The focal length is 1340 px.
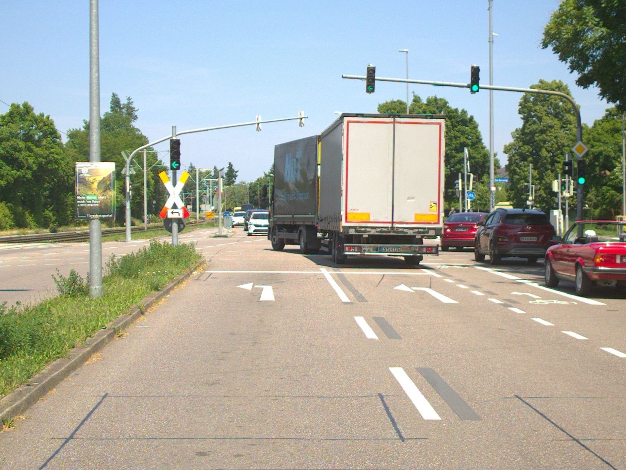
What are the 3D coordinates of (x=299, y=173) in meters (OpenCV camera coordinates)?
(-0.44, -2.08, 45.73)

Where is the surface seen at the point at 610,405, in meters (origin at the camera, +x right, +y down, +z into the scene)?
(2.36, 1.34, 10.66)

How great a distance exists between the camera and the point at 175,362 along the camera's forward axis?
1320cm

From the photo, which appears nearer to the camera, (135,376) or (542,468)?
(542,468)

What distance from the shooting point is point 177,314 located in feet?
61.6

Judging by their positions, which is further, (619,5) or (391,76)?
(391,76)

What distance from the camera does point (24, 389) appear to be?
10.4 metres

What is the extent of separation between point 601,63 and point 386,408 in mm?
29669

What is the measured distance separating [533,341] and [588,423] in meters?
6.06

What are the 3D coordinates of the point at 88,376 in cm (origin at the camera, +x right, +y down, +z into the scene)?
(-202, 127, 1205)

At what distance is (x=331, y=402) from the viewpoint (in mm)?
10623

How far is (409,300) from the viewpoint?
22.0 m

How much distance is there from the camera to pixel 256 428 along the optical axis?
9.31 meters

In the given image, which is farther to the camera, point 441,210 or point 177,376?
point 441,210

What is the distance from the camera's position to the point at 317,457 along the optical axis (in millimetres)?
8234

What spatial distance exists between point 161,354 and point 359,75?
28.4 meters

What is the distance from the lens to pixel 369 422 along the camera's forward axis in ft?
31.8

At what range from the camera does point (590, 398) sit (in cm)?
1103

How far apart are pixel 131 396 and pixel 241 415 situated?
4.56ft

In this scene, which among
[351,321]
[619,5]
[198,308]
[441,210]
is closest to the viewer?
[351,321]

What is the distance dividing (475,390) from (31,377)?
3.75 m

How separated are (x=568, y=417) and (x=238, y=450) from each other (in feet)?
9.30

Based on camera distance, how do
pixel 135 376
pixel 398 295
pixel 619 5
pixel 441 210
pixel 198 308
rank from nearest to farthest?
pixel 135 376 → pixel 198 308 → pixel 398 295 → pixel 441 210 → pixel 619 5
